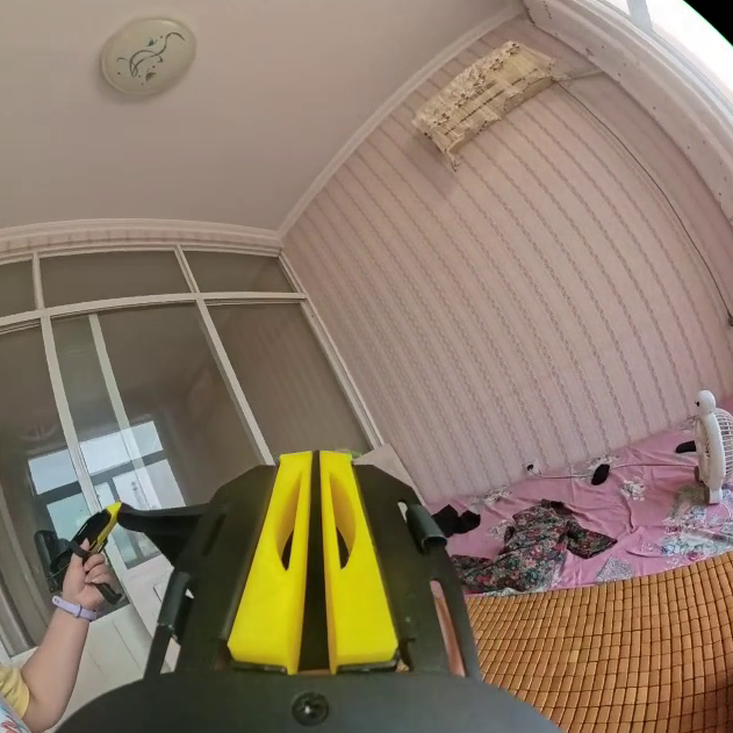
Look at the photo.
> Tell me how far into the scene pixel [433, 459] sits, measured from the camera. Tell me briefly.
The camera is 2.2 meters from pixel [433, 459].
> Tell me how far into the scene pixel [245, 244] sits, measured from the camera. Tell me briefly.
2.3 meters.
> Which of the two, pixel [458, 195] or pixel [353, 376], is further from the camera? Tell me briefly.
Pixel [353, 376] sits farther back.
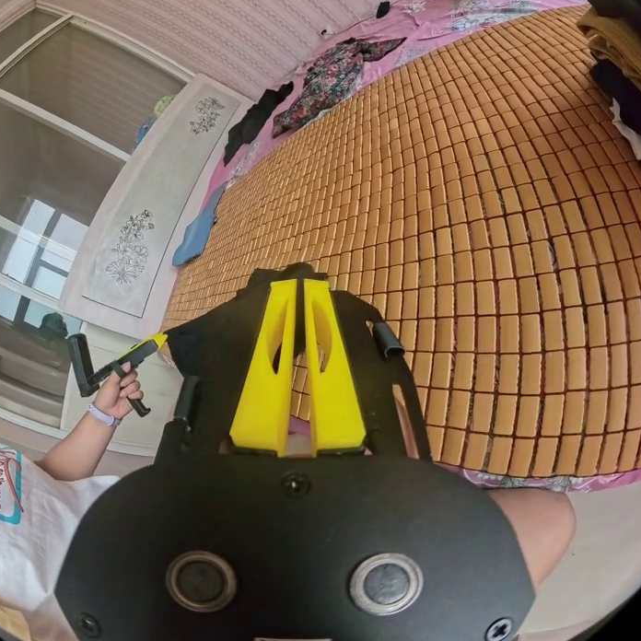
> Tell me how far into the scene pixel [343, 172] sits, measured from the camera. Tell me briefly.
The camera is 0.5 meters from pixel [343, 172].
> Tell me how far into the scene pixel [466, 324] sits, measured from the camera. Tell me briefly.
0.3 meters.
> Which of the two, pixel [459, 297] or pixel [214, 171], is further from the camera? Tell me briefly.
Pixel [214, 171] sits farther back.
